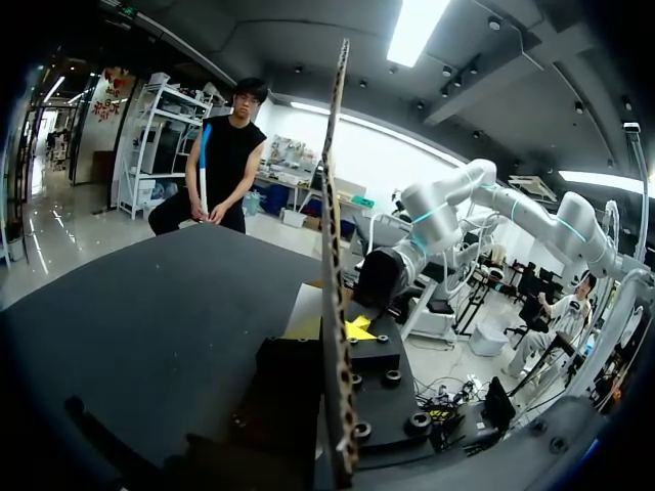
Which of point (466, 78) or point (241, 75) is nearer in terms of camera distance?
point (466, 78)

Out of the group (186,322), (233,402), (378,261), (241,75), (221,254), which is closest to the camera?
(233,402)

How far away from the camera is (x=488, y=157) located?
390.5 centimetres

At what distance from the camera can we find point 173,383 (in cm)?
16.4

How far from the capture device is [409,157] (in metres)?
4.561

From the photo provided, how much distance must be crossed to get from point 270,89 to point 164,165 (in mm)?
3082

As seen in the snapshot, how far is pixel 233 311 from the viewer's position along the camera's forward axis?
34.4cm

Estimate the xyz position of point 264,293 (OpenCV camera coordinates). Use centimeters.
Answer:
(-13.7, 11.2, 43.5)

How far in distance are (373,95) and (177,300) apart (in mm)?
4933

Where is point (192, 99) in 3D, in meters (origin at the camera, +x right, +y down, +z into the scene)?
(-2.012, -2.073, 2.211)

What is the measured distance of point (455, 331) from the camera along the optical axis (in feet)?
5.919

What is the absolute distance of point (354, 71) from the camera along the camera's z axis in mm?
3198

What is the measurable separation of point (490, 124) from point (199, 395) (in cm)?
514.5

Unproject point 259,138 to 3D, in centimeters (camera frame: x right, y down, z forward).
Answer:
(-43.9, -63.9, 120.6)

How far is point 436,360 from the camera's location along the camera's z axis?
4.719 feet

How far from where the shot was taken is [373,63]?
2747mm

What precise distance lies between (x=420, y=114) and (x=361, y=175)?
199.7 cm

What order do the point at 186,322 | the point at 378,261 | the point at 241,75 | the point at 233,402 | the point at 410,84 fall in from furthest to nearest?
the point at 241,75, the point at 410,84, the point at 378,261, the point at 186,322, the point at 233,402

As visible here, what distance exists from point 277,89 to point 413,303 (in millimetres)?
4945

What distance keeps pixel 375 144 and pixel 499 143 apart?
10.367 ft

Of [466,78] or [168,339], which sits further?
[466,78]

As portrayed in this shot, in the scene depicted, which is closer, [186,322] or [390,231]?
[186,322]

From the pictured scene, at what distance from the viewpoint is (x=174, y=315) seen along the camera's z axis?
0.267 metres
